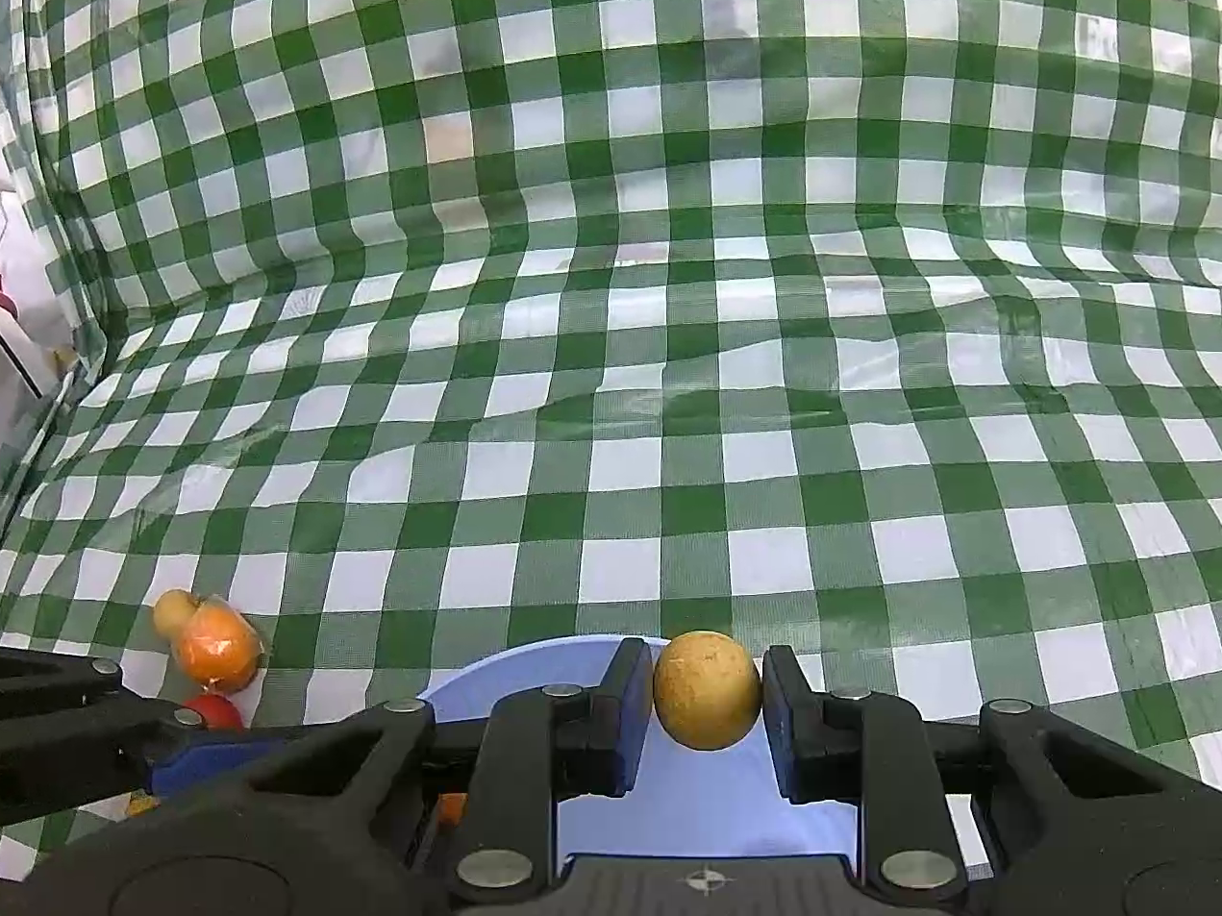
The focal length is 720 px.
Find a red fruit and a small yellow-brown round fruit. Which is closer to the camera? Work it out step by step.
Red fruit: pixel (215, 710), depth ≈ 23.8 cm
Small yellow-brown round fruit: pixel (708, 689), depth ≈ 12.4 cm
Compare the depths: 12.4 < 23.8
Closer to the camera: small yellow-brown round fruit
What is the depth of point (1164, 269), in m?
0.42
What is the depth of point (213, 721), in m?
0.23
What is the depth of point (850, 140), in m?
0.41
